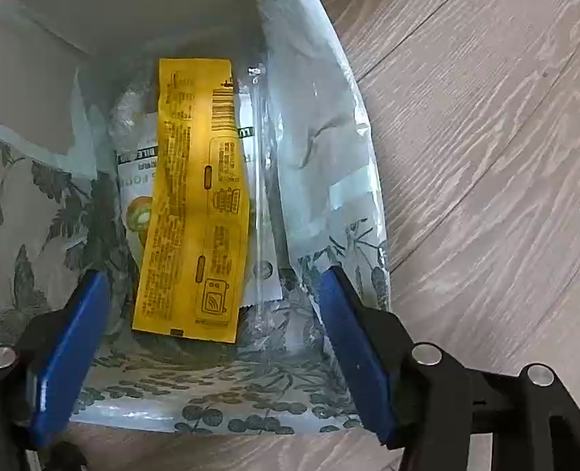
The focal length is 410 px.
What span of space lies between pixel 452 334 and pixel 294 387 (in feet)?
0.69

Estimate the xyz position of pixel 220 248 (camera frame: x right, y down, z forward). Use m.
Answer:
(-0.052, 0.010, 0.311)

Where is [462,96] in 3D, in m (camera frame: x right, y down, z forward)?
(0.168, -0.124, 0.356)

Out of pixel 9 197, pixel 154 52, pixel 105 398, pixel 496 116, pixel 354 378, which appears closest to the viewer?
pixel 354 378

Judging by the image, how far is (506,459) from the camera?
0.233 feet

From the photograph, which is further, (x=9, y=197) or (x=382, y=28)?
(x=382, y=28)

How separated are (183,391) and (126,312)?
14.0cm

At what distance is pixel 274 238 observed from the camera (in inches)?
12.67

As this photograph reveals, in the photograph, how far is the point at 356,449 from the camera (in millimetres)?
342

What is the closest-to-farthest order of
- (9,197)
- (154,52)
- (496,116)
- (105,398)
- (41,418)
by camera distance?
(41,418), (105,398), (9,197), (154,52), (496,116)

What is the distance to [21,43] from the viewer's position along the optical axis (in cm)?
21.3

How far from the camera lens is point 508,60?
35.7 cm

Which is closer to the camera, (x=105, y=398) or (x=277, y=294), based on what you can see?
(x=105, y=398)

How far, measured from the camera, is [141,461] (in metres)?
0.34

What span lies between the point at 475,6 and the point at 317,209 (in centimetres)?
31.1

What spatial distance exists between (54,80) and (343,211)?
0.758 feet

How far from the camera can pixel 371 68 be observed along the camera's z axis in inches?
14.20

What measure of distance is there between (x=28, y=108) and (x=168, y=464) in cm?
33.5

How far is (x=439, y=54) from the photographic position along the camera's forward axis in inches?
14.14

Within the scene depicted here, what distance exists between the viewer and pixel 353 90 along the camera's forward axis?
0.540ft

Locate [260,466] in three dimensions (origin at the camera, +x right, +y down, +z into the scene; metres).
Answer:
(-0.018, 0.215, 0.343)

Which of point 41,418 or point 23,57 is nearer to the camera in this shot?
point 41,418

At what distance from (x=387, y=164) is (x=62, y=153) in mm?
266
